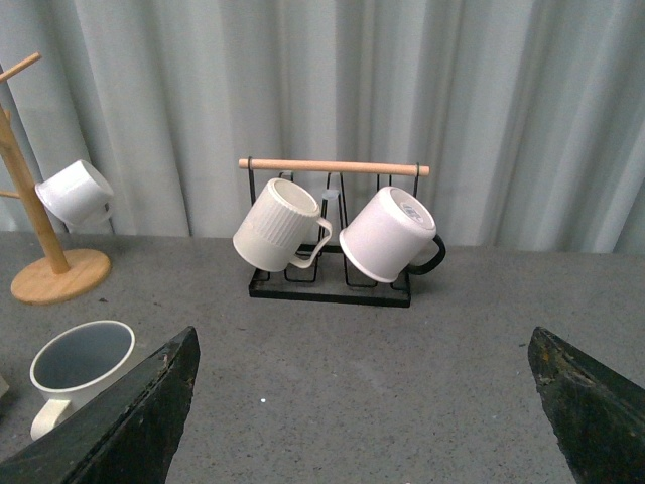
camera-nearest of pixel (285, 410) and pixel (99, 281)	pixel (285, 410)
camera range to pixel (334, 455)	36.6 centimeters
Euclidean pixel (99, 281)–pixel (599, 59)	76.9 centimeters
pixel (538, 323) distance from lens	52.2 centimeters
